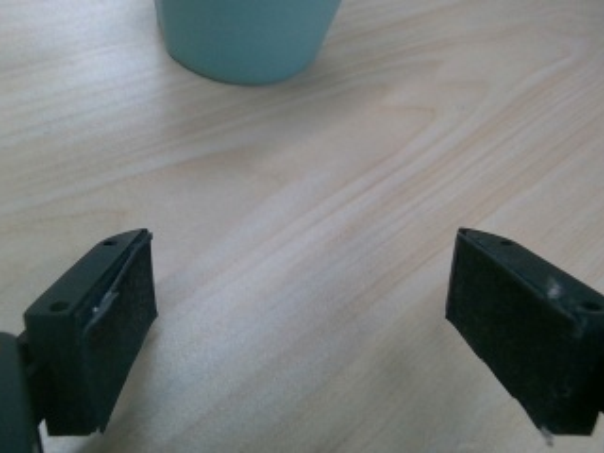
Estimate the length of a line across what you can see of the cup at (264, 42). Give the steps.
True span ≈ 6.0 cm
Opposite edges: (165, 42), (321, 42)
Span in the image = 321 − 165 = 156 px
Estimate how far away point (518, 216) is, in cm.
15.1
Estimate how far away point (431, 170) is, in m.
0.15
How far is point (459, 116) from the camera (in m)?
0.17
